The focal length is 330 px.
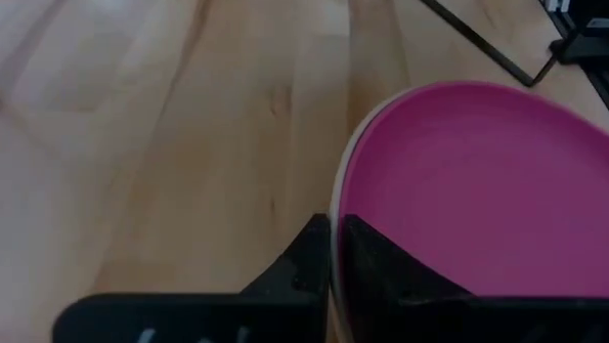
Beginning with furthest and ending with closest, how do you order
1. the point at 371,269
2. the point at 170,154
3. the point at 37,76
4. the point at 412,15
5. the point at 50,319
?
the point at 412,15 > the point at 37,76 > the point at 170,154 > the point at 50,319 > the point at 371,269

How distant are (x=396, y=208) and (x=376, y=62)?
17.6cm

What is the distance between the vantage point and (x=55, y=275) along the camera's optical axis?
17.6 centimetres

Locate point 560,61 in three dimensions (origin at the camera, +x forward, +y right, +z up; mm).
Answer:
(284, 223, 95)

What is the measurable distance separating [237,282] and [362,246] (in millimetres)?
115

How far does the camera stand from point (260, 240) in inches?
7.46

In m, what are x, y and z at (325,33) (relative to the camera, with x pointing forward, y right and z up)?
(0.304, 0.020, 0.127)

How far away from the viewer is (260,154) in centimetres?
22.4

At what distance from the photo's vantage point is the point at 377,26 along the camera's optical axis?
31.4 cm

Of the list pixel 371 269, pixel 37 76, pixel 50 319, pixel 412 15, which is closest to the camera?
pixel 371 269

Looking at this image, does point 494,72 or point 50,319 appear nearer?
point 50,319

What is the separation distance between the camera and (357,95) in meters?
0.258

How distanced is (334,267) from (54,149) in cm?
22.2

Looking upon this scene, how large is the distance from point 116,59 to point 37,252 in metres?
0.167

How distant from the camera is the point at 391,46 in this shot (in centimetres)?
29.5

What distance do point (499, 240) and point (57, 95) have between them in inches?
12.20

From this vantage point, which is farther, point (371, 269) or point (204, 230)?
point (204, 230)

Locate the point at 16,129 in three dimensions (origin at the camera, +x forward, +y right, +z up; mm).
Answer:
(233, -201, 29)

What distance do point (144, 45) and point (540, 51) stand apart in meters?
0.354

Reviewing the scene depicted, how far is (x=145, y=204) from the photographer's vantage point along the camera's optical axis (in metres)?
0.201

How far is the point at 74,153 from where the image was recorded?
0.727ft

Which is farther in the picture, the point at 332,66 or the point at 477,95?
the point at 332,66

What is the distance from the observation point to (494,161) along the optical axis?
171 millimetres
